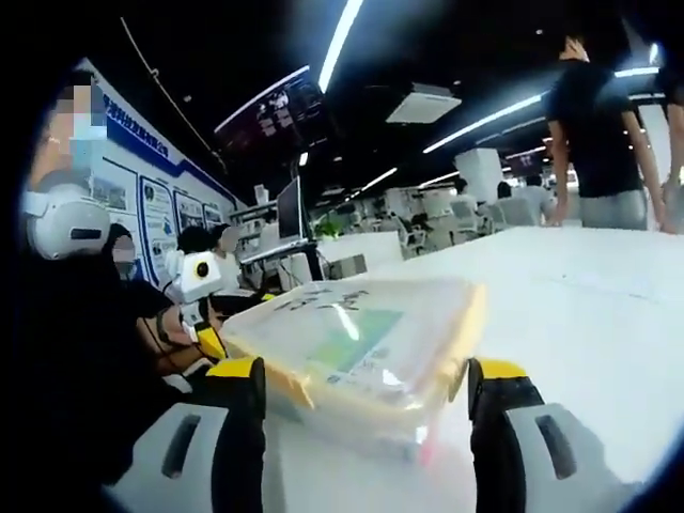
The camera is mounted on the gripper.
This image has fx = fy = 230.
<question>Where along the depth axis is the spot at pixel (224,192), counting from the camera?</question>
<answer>Depth: 146 in.</answer>
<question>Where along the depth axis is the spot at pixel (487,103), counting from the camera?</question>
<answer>Depth: 108 in.</answer>
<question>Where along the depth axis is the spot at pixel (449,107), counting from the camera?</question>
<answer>Depth: 108 in.</answer>
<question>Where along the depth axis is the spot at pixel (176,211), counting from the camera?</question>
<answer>Depth: 71 in.</answer>
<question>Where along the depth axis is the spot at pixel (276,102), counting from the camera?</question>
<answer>Depth: 27 in.</answer>
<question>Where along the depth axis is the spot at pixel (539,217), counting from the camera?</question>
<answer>Depth: 72 in.</answer>
